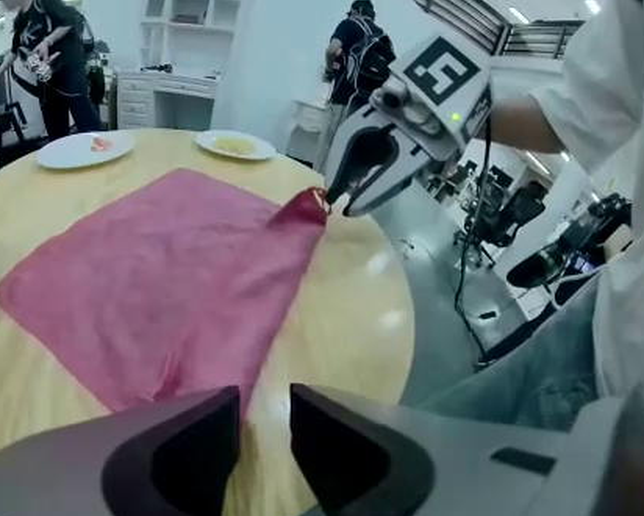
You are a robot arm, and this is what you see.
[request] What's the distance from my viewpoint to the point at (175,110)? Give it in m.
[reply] 2.097 m.
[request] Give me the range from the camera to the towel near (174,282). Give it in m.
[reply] 0.155 m.
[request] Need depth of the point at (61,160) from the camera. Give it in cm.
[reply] 19.0 cm.
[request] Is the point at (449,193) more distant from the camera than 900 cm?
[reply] No.
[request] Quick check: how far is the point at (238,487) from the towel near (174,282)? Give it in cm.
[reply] 14.4 cm.
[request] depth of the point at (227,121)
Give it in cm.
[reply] 230.9 cm.
